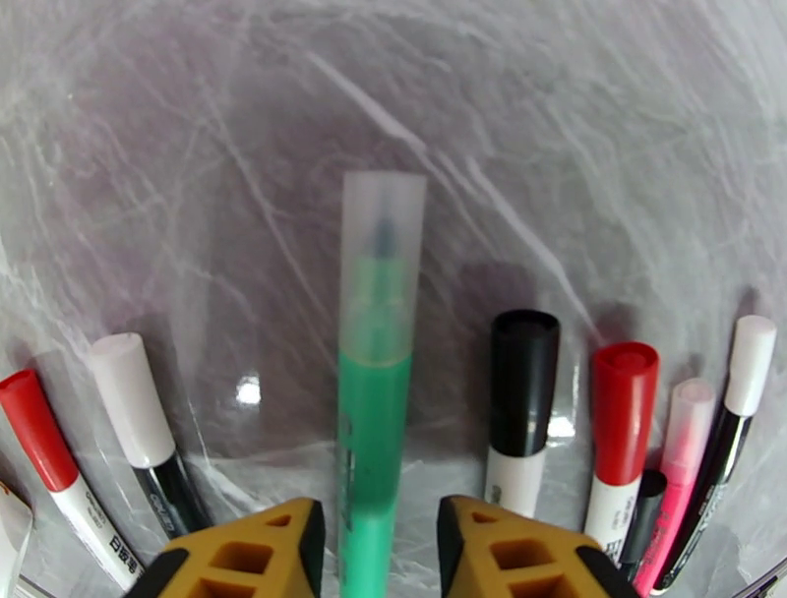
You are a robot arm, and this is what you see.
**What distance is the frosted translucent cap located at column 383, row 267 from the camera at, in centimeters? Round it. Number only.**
7

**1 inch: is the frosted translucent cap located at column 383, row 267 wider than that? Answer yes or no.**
no

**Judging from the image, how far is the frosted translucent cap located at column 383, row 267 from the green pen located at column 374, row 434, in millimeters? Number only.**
35

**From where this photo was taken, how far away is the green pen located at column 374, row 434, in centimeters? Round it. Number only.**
8

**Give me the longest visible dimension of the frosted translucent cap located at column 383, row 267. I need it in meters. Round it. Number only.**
0.04

